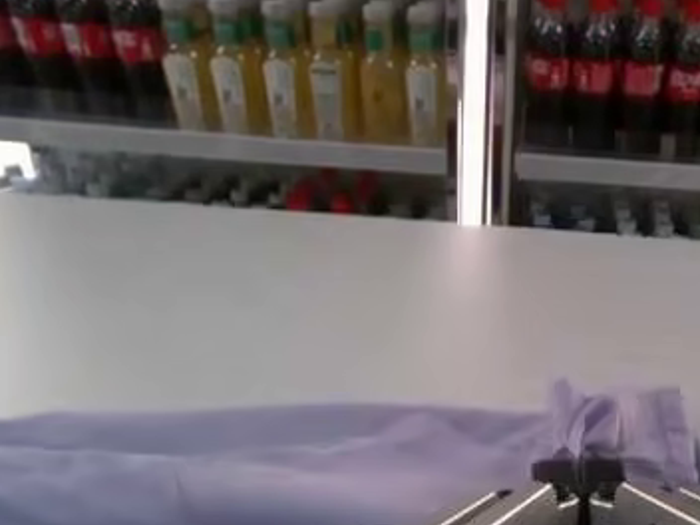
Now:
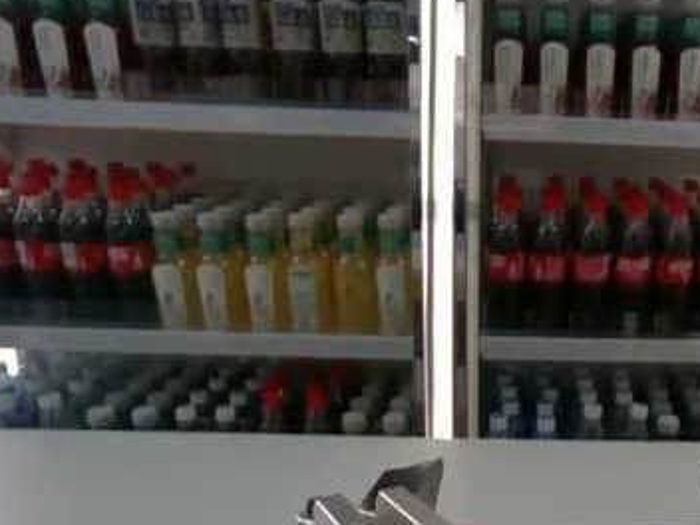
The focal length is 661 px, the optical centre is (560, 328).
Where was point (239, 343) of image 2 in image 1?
[259, 148]
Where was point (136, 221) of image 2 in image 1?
[141, 3]
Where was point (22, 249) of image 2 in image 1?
[20, 28]
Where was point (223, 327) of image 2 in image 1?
[242, 129]
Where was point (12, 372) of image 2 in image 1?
[29, 175]
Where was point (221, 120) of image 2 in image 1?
out of view
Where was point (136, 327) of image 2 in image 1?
[150, 125]
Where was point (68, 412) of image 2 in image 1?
hidden
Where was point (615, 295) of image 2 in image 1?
[665, 113]
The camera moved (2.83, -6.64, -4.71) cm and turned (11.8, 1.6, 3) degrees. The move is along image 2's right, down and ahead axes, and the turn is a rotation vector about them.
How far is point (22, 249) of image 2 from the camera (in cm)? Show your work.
Same point in image 1: (20, 28)
Lens distortion: small
Corrected for the turn = (20, 28) rotated by (-11.8, -1.6, -3) degrees = (14, 202)
Disparity in y = 202 - 249 = -47 px
Pixels from centre = 202 - 328 = -126 px
Depth = (focal length · move down - pixels from centre · move ahead) / disparity = (661 · (-6.64) - (-126) · (-4.71)) / (-47) = (-4389.04 - 593.46) / (-47) = -4982.5 / (-47) = 106.0 cm
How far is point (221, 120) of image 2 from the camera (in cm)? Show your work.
Same point in image 1: out of view, so can't triangulate
Depth by eye ≈ 101.3 cm
